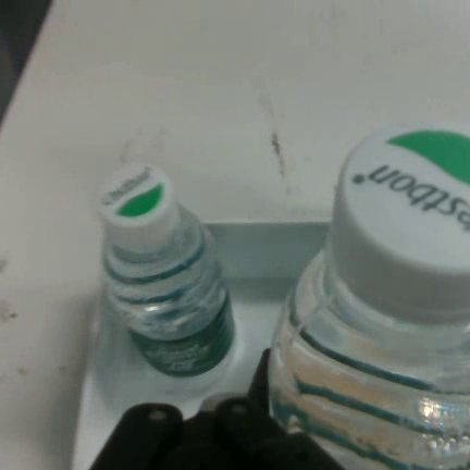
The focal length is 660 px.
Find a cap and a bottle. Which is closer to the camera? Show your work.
Cap: at (139, 212), depth: about 26.0 cm
Bottle: at (167, 291), depth: about 30.2 cm
Comparison: 26.0 < 30.2
Answer: cap
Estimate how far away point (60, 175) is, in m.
0.51
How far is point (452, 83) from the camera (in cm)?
52.9
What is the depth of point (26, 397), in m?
0.43
